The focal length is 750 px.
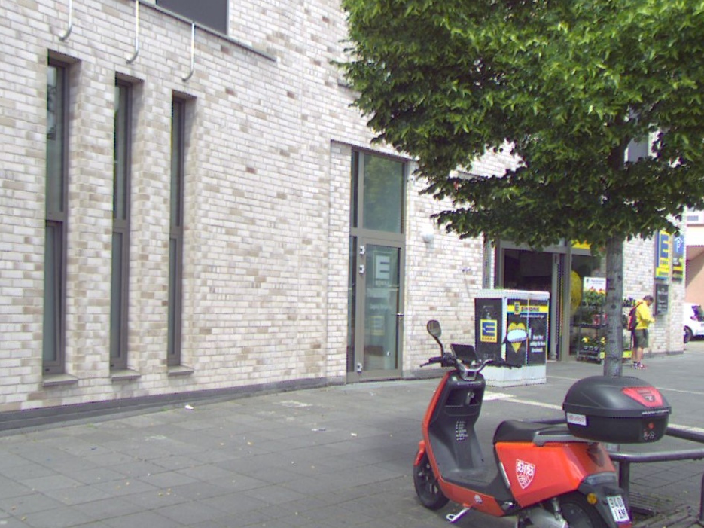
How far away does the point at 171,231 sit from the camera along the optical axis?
352 inches

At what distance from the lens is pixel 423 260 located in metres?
13.4

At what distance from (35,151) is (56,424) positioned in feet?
8.76

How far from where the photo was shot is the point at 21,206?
6.89 metres

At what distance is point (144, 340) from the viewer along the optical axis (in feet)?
27.1

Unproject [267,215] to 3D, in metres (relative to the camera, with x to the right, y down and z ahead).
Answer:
(-1.16, -0.65, 10.28)

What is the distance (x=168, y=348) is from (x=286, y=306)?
7.88 feet

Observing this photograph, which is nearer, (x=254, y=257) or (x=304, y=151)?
(x=254, y=257)

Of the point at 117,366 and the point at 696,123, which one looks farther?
the point at 117,366

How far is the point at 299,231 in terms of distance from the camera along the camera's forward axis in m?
10.9

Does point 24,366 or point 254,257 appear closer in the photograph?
point 24,366

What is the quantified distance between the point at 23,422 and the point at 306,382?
4753mm

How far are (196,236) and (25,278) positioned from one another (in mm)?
2530

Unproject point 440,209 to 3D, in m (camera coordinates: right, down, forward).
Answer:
(0.66, -0.40, 6.01)

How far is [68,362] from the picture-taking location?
24.7ft

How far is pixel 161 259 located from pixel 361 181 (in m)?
4.47

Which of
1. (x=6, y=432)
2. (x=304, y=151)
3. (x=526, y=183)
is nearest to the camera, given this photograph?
(x=526, y=183)

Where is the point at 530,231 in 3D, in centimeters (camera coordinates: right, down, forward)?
(126, -22, 575)

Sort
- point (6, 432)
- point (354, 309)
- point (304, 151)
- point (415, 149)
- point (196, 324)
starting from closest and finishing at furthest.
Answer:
point (415, 149), point (6, 432), point (196, 324), point (304, 151), point (354, 309)

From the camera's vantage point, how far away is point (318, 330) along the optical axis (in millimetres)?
11185

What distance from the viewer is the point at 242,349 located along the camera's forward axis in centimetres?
975

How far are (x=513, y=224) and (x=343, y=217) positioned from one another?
6.30 metres

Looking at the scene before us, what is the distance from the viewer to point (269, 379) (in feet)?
33.6
